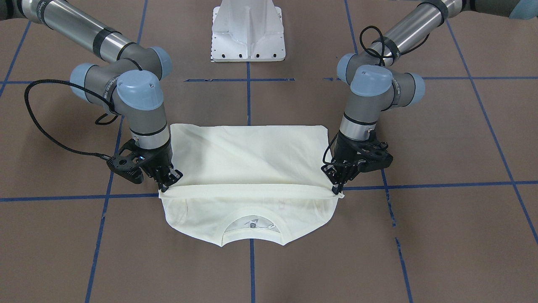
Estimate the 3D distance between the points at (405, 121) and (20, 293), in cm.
116.9
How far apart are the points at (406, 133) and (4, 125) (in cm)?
124.6
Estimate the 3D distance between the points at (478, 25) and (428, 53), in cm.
30.6
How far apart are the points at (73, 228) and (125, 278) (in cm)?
19.9
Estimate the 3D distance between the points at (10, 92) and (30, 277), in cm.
59.1
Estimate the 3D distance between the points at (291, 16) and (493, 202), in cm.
93.1
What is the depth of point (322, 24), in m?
1.13
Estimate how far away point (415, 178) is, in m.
0.88
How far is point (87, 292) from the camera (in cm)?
70.7
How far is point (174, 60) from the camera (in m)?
1.01
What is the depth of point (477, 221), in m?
0.83
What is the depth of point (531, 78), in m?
1.07
